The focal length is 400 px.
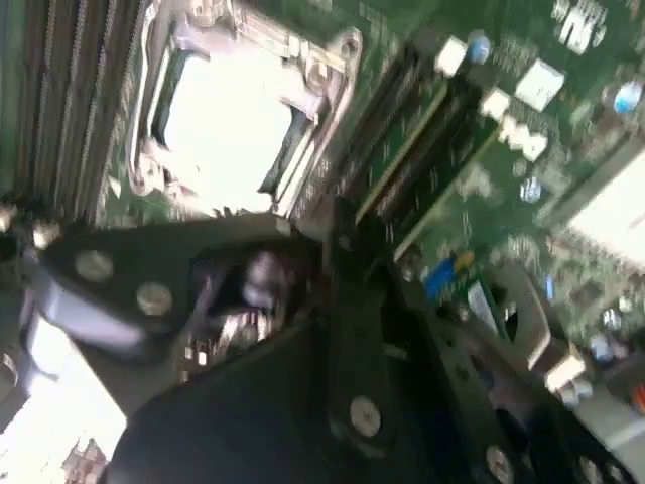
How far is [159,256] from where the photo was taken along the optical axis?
0.276ft

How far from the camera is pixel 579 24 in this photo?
0.431 ft

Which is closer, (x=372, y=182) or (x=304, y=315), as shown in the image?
(x=304, y=315)

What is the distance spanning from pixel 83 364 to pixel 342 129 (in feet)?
0.392

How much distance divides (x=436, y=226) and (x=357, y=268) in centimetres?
8.0

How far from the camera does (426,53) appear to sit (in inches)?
4.92

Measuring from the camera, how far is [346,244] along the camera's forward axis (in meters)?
0.123

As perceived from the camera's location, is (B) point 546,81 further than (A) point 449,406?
Yes

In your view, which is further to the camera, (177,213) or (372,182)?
(177,213)

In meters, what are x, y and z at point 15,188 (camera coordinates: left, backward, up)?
(0.143, -0.185, 0.024)

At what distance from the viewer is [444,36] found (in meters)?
0.123

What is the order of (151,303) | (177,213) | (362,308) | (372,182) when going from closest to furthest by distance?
(151,303) → (362,308) → (372,182) → (177,213)

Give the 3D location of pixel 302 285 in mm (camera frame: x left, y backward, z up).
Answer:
(5, -119, -14)

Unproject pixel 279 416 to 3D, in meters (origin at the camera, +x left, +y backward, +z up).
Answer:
(0.007, -0.067, -0.030)

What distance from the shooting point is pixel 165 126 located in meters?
0.158

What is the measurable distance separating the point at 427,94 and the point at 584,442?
11.6cm

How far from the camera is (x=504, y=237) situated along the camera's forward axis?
0.177 metres

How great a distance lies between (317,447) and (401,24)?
0.133 meters

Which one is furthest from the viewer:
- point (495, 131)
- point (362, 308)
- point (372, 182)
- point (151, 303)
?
point (372, 182)

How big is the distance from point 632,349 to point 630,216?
0.080 metres

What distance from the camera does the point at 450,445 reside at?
6.9 centimetres

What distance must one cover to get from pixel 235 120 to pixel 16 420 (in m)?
0.179

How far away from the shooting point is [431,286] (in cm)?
18.8
